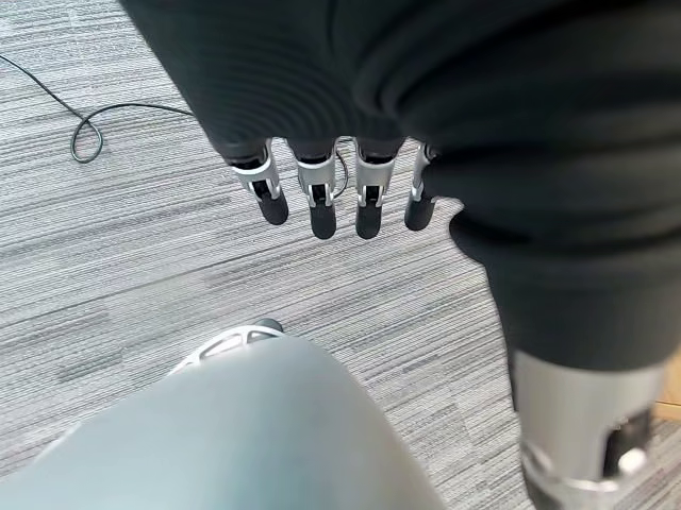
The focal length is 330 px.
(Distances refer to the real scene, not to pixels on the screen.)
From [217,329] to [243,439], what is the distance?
0.406 meters

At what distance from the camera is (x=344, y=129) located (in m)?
0.082

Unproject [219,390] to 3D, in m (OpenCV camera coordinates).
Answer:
(-0.077, 0.069, 0.200)

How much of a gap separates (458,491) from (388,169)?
647 millimetres

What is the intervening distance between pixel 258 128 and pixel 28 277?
1.912ft

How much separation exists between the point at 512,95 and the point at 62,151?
68.2 cm

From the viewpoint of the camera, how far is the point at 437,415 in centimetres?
60.3

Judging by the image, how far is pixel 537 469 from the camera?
0.243 feet

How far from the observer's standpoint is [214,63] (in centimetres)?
6.4

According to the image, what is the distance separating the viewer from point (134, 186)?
53.5 centimetres

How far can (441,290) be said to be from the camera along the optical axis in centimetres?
64.4

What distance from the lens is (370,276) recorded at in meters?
0.609

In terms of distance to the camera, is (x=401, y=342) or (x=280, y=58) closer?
(x=280, y=58)

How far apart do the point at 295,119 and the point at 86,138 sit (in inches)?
24.58

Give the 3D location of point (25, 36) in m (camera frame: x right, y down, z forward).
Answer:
(-0.518, -0.383, 0.519)

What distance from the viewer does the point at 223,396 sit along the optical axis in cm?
19.4

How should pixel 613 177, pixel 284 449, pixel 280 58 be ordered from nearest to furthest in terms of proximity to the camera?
pixel 613 177 < pixel 280 58 < pixel 284 449

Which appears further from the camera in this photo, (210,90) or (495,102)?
(210,90)

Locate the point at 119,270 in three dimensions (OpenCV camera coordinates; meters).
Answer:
(-0.349, -0.007, 0.511)

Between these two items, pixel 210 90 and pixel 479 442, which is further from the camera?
pixel 479 442

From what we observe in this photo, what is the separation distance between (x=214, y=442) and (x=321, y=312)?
420mm

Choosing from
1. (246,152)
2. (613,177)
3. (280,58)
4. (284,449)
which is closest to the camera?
(613,177)

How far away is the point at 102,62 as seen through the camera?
1.803 ft
